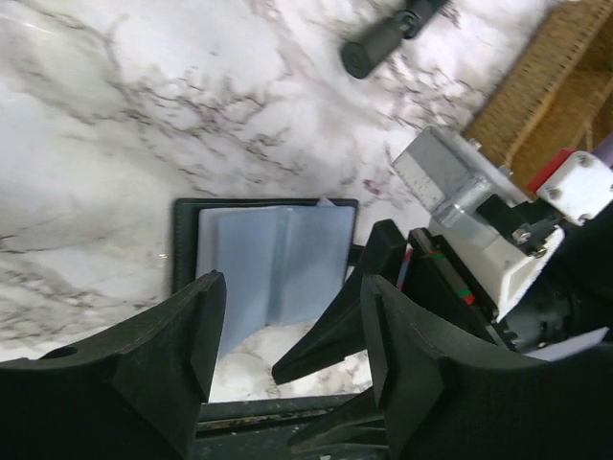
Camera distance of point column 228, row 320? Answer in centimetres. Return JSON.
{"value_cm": 26.3}
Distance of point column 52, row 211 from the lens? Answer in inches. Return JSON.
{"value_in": 7.5}
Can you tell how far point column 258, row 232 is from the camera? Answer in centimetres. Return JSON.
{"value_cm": 26.4}
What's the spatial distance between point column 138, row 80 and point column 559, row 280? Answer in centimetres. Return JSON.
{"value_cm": 24.7}
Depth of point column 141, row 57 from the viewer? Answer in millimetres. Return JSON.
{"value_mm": 196}
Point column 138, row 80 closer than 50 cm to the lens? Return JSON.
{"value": true}
